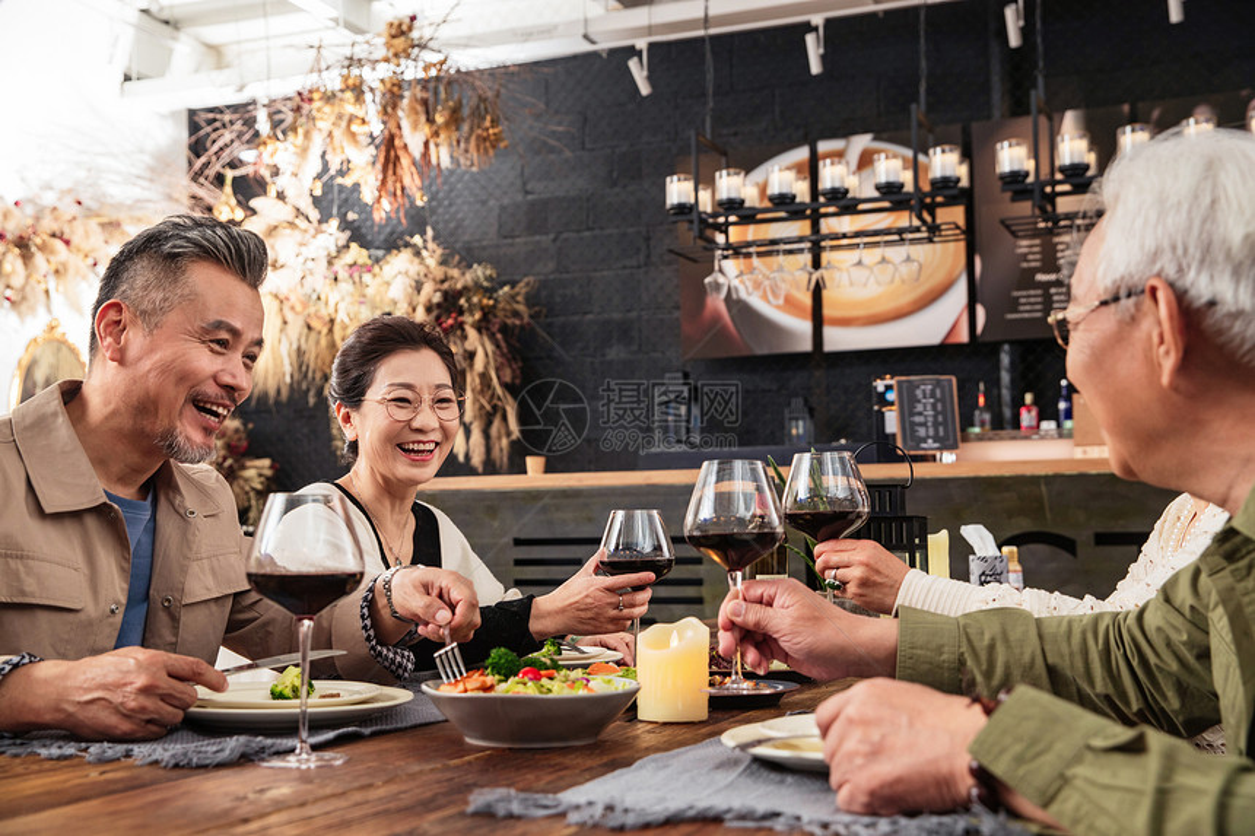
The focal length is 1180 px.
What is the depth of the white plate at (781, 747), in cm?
108.1
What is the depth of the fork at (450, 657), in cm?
153.7
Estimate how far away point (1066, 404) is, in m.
5.754
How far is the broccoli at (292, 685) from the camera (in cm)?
140.4
